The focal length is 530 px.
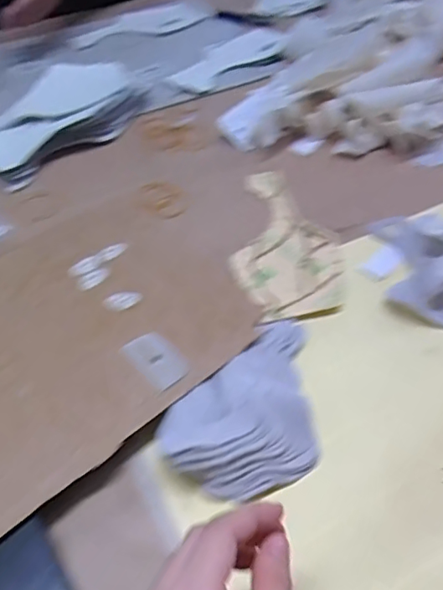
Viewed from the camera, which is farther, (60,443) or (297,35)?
(297,35)

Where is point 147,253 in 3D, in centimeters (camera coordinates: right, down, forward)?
(-6.8, -3.8, 48.8)

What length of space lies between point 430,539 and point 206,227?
0.325 m

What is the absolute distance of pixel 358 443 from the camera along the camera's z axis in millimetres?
379

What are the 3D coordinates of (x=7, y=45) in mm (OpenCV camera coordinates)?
(-352, -411, 872)

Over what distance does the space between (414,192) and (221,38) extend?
0.405 meters

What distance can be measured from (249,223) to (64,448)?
279mm

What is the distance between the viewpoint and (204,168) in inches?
23.02

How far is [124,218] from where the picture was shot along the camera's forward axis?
52.6cm

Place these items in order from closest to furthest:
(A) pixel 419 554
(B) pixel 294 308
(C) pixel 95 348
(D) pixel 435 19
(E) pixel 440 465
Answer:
(A) pixel 419 554 < (E) pixel 440 465 < (C) pixel 95 348 < (B) pixel 294 308 < (D) pixel 435 19

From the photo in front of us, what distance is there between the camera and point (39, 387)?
1.257 feet

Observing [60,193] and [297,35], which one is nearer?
[60,193]

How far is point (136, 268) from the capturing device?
47.1 centimetres

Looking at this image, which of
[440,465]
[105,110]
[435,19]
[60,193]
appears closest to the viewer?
[440,465]

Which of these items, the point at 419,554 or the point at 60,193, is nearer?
the point at 419,554

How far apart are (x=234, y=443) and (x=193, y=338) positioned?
9.9 cm

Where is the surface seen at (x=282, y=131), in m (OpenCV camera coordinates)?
(0.070, -0.189, 0.622)

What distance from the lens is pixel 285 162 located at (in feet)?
1.933

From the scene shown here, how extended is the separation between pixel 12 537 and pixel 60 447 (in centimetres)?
6.1

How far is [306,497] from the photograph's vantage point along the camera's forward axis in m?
0.355

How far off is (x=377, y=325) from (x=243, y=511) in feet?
0.782

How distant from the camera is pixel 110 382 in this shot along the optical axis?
1.266 feet

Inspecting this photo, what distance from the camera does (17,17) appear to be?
690 mm
